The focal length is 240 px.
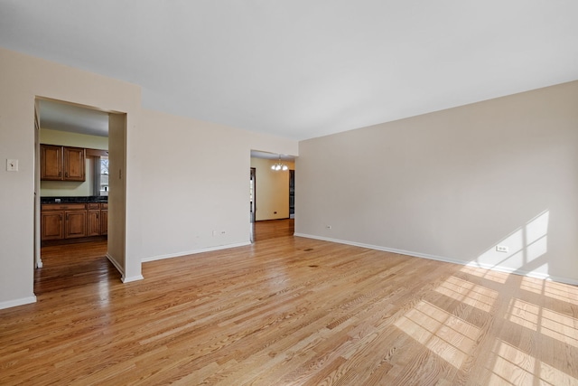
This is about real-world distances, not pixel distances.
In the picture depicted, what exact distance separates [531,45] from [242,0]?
2.88 m

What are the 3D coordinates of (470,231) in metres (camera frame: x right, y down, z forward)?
(2.97, 0.63, 3.89)

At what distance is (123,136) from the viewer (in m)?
3.28

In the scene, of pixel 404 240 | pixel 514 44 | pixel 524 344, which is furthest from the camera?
pixel 404 240

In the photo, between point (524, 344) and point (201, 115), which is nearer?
point (524, 344)

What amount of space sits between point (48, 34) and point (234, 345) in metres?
3.23

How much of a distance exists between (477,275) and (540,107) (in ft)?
8.31

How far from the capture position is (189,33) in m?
2.23

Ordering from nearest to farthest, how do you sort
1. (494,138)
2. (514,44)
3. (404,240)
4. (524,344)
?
(524,344) < (514,44) < (494,138) < (404,240)

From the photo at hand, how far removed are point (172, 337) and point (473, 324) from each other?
2612mm

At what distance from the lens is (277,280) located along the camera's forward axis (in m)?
3.20

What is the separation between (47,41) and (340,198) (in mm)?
5153

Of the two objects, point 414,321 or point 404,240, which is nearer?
point 414,321

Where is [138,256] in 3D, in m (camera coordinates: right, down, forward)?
(-2.03, 0.85, 3.22)

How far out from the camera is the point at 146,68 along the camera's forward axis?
9.22 ft

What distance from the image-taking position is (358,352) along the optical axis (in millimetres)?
1765

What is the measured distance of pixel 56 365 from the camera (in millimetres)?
1616

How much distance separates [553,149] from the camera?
3.27 metres

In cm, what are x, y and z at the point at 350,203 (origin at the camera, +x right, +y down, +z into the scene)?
(142, 25, 546)

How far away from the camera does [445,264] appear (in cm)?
397

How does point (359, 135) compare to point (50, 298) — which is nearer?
point (50, 298)

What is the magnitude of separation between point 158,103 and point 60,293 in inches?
113

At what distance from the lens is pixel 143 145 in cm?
402
